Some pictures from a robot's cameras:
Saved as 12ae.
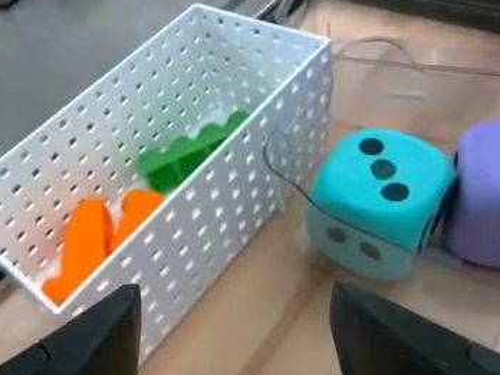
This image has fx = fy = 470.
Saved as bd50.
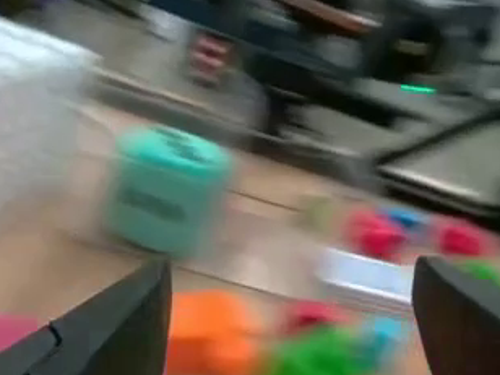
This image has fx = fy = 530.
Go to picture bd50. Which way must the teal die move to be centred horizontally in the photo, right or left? Right
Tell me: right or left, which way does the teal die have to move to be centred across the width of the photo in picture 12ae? Left
